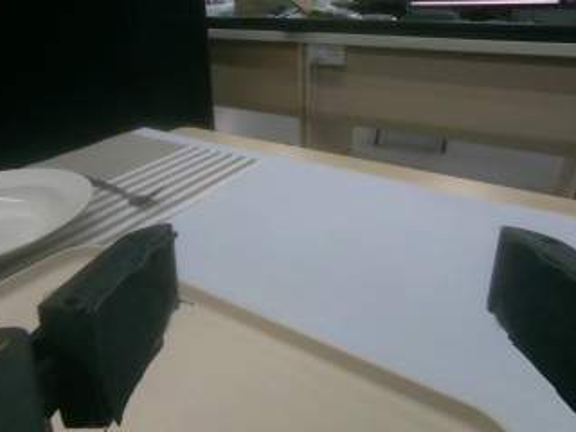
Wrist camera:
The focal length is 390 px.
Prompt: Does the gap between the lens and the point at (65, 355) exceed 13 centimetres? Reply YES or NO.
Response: NO

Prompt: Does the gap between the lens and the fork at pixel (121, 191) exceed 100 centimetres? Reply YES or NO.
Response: NO

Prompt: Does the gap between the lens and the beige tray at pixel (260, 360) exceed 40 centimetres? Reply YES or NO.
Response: NO

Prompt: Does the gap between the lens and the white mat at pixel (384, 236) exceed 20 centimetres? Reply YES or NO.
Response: YES

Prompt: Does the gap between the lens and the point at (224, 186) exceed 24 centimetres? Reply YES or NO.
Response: YES

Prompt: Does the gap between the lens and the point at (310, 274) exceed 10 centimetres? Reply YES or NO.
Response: YES

